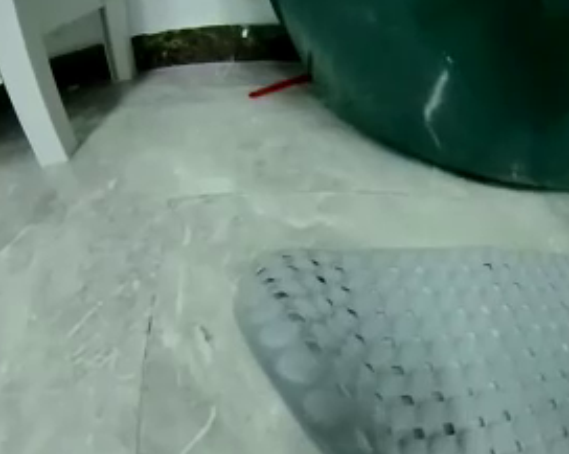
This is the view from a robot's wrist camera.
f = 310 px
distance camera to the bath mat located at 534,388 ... 18.7 cm.
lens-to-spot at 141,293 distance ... 28.4 cm.
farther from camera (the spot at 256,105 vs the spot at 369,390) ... The spot at 256,105.
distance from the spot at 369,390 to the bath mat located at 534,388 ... 15.3 cm.
